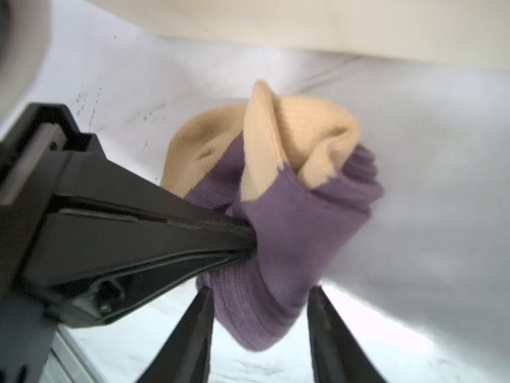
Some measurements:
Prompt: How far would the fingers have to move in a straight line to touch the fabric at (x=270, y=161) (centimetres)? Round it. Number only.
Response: 5

